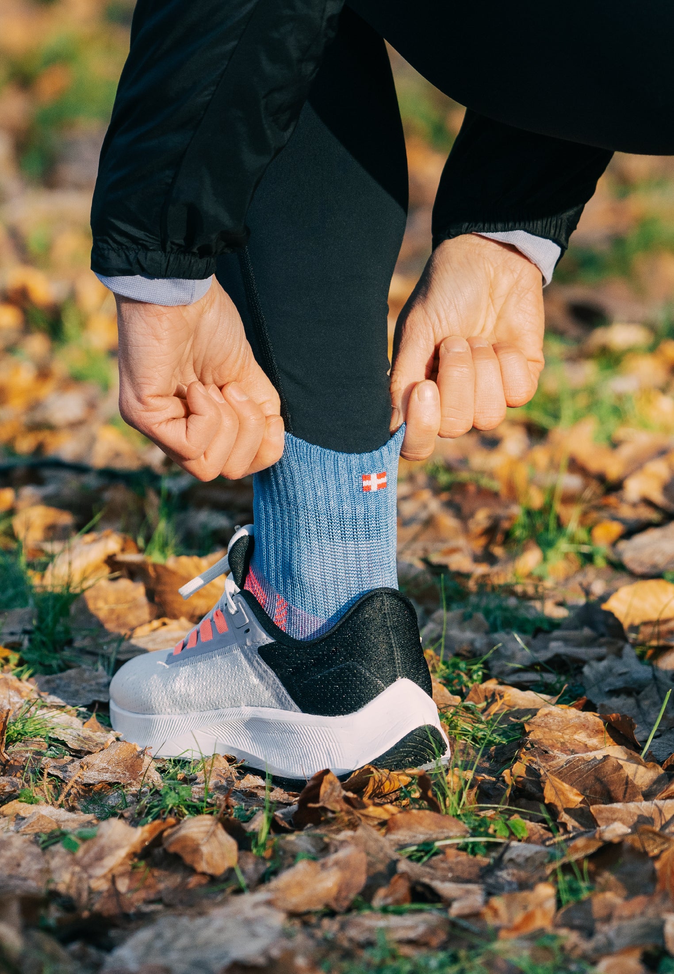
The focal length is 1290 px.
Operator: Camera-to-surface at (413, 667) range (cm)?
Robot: around 98.5 centimeters
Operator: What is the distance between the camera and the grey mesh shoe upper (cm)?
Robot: around 104.3 centimeters
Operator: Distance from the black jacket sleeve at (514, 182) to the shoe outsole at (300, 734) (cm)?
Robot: around 46.3 centimeters
